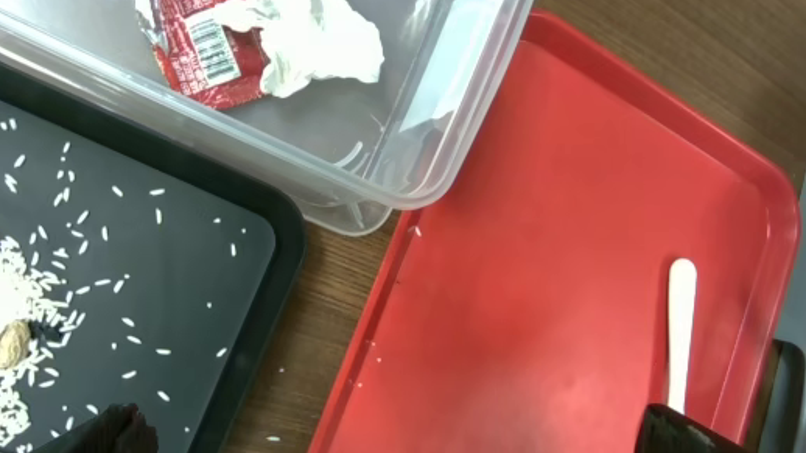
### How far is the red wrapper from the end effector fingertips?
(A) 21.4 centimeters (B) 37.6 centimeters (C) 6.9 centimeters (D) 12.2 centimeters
A

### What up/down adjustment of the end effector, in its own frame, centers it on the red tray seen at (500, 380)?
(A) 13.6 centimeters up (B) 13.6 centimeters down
B

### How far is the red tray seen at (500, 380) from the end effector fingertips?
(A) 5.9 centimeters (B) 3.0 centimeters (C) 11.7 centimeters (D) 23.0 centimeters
D

